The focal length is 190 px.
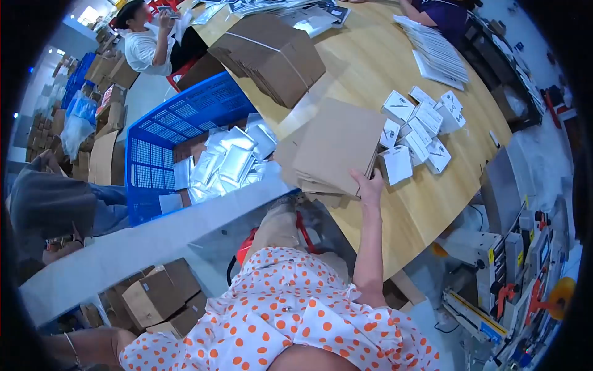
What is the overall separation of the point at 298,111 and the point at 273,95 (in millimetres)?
105

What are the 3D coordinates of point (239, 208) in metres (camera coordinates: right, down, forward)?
(-0.163, 0.035, 0.531)

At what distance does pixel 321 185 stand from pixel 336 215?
137mm

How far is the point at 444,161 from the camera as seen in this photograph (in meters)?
0.525

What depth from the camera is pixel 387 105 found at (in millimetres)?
550

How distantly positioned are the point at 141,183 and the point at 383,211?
1.406 meters

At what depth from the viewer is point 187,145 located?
4.417 ft

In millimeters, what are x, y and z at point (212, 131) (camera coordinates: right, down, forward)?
(-646, -496, 1315)

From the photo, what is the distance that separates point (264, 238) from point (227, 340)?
42.0cm

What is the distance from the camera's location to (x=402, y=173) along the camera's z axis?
53.4cm

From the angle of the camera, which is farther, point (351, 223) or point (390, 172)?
point (351, 223)

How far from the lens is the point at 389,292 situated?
4.246 ft

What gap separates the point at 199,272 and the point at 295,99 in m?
1.418

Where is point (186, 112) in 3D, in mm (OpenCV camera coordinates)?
(-711, -540, 995)

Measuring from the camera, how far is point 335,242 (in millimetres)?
1355

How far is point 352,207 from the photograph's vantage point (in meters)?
0.589

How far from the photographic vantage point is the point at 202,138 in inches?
52.13

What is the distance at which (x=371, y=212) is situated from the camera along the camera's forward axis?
1.392ft

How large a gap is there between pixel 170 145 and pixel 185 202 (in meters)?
0.521
